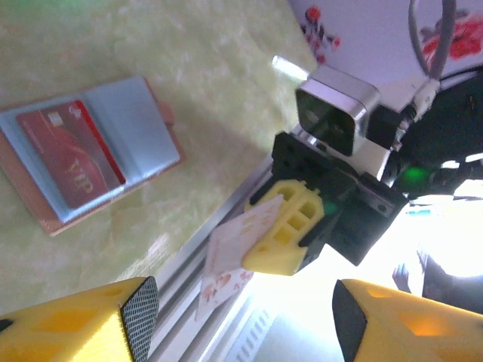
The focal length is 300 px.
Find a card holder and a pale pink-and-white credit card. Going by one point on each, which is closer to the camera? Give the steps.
Card holder: pixel (113, 143), depth ≈ 27.9 cm
Pale pink-and-white credit card: pixel (226, 264), depth ≈ 17.1 cm
Compare the depths: 17.1 < 27.9
Closer to the camera: pale pink-and-white credit card
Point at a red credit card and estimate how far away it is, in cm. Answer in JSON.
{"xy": [72, 154], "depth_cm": 25.1}
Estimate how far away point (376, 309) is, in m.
0.069
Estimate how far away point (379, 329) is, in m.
0.064
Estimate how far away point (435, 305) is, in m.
0.071
